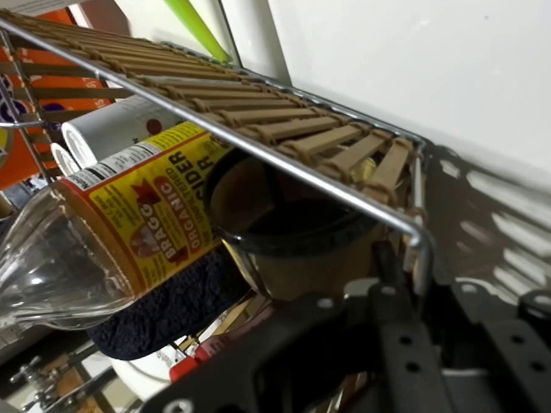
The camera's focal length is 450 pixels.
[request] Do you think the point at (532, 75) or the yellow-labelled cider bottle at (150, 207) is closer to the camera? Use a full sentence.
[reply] Of the two, the point at (532, 75) and the yellow-labelled cider bottle at (150, 207), the one nearest the camera is the point at (532, 75).
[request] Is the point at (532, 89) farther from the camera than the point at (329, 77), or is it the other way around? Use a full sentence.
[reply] Between the point at (532, 89) and the point at (329, 77), the more distant from the lens is the point at (329, 77).
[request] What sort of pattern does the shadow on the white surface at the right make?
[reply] It makes a striped pattern of dark shadow and light bands.
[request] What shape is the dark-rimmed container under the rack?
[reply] It is round, like a cup or tub with a circular rim.
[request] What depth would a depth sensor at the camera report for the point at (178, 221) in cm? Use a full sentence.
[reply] The depth of the point at (178, 221) is 24.0 cm.
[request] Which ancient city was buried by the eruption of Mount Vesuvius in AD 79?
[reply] Pompeii was buried by that eruption.
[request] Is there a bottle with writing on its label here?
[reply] Yes, there is.
